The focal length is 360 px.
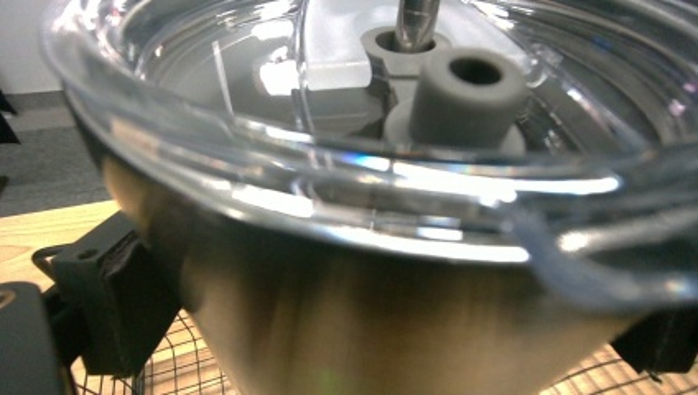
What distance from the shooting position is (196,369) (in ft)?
0.71

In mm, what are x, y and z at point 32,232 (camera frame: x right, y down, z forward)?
(-250, 28, 280)

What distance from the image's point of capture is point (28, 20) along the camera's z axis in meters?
1.13

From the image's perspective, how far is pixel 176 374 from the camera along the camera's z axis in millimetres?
214

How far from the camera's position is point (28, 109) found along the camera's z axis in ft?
4.25

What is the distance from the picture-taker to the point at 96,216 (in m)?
0.29

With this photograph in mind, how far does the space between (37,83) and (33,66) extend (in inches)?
2.42

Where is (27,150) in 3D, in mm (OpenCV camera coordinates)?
(-1063, -156, 1170)

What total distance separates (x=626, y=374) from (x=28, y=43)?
167.1 centimetres

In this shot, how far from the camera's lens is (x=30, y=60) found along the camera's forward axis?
1.20m

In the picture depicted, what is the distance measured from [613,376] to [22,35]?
5.438 feet

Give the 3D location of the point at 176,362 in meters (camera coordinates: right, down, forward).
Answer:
(-0.106, 0.102, 0.219)

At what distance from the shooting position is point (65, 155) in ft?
3.83

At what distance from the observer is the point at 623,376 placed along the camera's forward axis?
0.23 meters

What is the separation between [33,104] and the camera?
4.244ft
